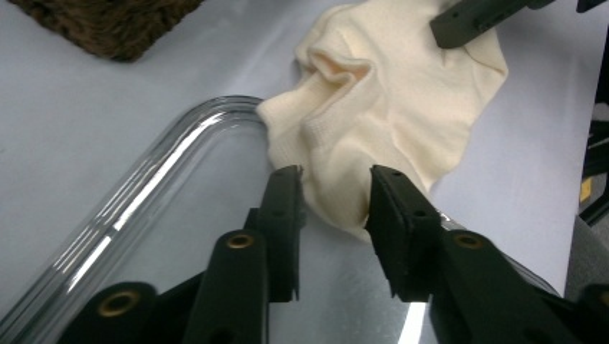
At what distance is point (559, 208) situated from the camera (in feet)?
0.572

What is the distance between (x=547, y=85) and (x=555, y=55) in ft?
0.111

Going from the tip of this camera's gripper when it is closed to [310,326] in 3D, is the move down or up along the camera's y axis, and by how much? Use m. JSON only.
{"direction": "down", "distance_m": 0.049}

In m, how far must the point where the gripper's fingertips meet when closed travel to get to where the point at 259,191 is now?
0.029

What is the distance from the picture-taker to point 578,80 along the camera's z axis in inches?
8.71

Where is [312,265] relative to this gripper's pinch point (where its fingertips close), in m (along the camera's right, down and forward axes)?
(-0.007, 0.029, 0.007)

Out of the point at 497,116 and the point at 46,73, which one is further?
the point at 497,116

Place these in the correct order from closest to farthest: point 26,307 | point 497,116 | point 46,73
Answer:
point 26,307 < point 46,73 < point 497,116

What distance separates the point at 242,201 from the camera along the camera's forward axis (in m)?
0.119

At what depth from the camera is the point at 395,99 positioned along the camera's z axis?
13.9 cm

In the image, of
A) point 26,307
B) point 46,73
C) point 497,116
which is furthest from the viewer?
point 497,116

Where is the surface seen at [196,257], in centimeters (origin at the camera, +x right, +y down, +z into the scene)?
(-3.8, 3.0, 10.8)

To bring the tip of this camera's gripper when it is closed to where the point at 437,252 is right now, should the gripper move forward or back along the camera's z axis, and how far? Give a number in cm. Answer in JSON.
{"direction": "back", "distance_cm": 4.7}

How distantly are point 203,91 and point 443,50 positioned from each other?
0.123m

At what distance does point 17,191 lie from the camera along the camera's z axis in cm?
9.9

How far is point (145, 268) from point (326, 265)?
6.4 cm

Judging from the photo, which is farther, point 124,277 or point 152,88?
point 152,88

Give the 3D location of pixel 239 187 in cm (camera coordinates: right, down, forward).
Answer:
(-2.5, 0.6, 12.1)

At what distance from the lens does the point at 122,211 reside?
0.346 feet

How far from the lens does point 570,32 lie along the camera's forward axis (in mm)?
239

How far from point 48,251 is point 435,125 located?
0.159 metres

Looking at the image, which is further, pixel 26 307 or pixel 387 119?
pixel 387 119

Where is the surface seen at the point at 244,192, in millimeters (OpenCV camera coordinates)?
(-23, 8, 121)

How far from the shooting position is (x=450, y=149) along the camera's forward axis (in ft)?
0.470

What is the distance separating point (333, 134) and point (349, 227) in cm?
3.2

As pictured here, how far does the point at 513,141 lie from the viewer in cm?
18.0

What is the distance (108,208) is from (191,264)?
0.110 ft
